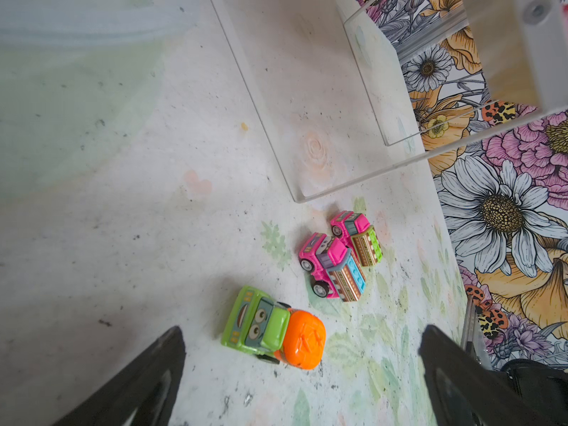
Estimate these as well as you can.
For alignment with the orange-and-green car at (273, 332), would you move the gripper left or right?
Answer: Left
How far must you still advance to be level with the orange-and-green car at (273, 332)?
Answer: 19 millimetres
